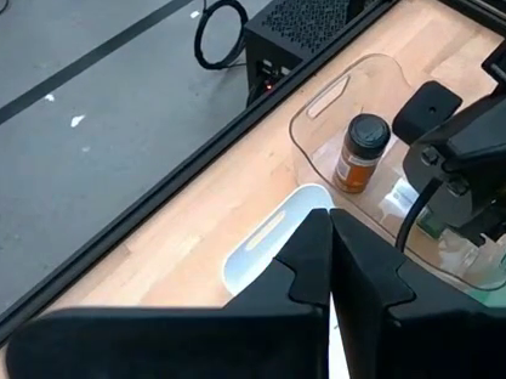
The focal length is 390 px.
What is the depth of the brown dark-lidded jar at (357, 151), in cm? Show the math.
Physical size ≈ 4.1 cm
Opposite edges: (343, 145), (377, 161)
Apparent size = sqrt((377 - 343)^2 + (161 - 145)^2) = 38 px
Depth = focal length * physical size / apparent size = 390 * 4.1 / 38 = 42.1 cm
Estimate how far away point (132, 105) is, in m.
1.579
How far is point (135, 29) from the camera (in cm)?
177.5
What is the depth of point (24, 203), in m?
1.368
